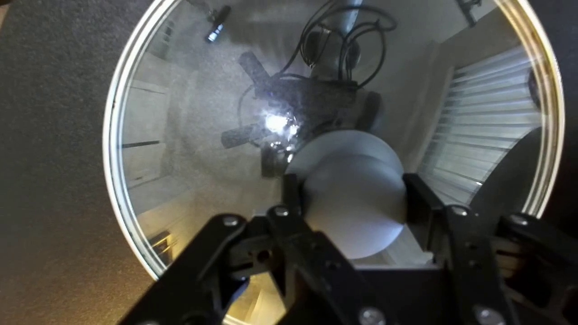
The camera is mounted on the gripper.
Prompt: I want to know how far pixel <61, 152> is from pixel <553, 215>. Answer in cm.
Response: 31.3 cm

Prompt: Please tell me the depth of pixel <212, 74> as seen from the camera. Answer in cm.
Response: 20.2 cm

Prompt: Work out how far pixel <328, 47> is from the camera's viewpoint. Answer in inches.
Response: 7.9 in

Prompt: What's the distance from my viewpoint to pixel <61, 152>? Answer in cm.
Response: 19.9 cm

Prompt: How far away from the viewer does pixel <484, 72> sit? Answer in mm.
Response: 205 mm

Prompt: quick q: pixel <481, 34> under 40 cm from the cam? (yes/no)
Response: Yes

